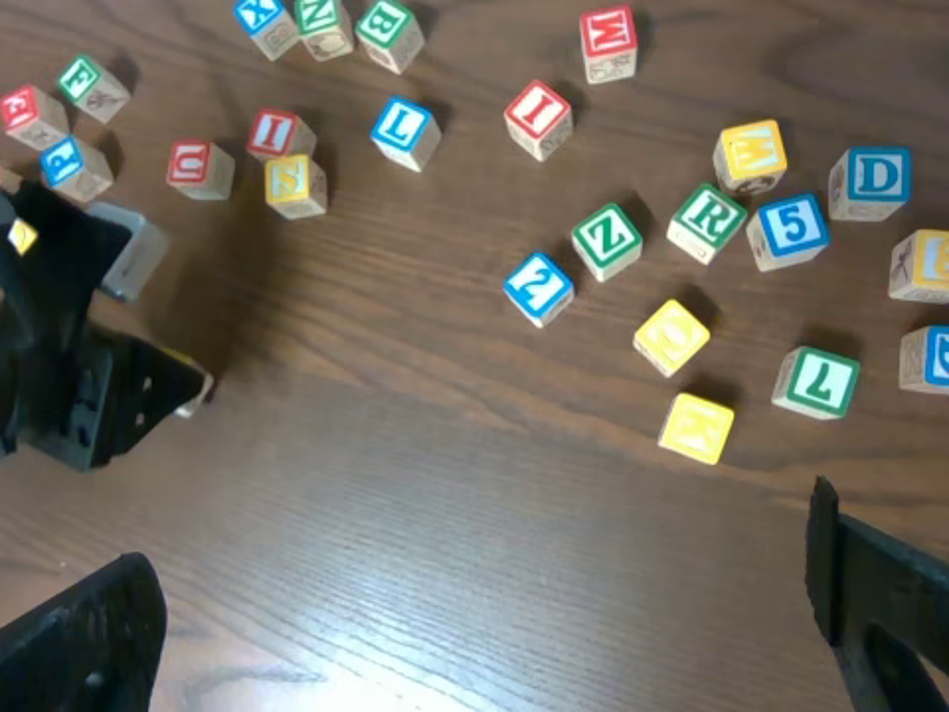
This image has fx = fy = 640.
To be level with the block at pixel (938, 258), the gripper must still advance 24.8 cm.
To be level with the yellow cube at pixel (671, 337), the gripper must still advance 25.2 cm.
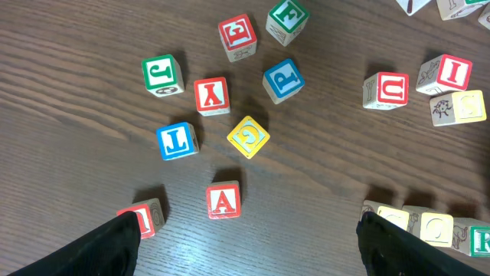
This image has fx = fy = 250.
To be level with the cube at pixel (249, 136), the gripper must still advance 13.8 cm.
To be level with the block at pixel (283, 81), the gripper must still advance 16.4 cm.
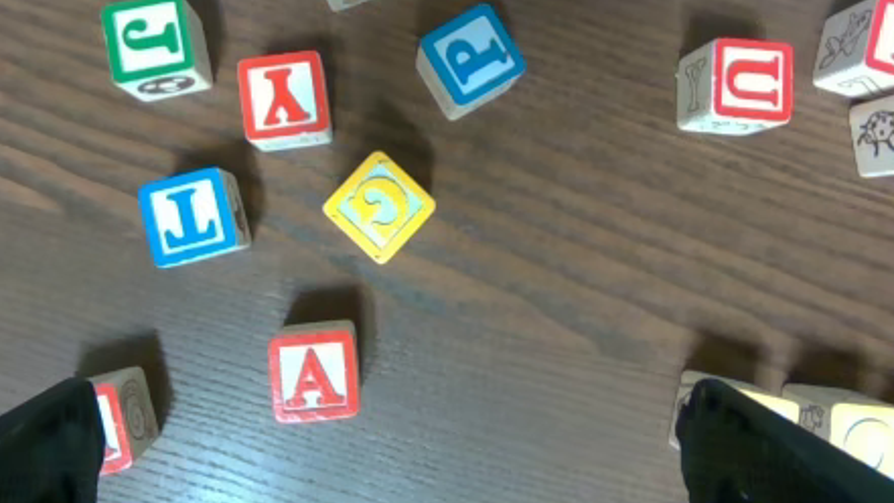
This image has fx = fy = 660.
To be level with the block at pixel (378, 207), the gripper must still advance 13.7 cm.
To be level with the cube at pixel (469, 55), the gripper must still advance 16.5 cm.
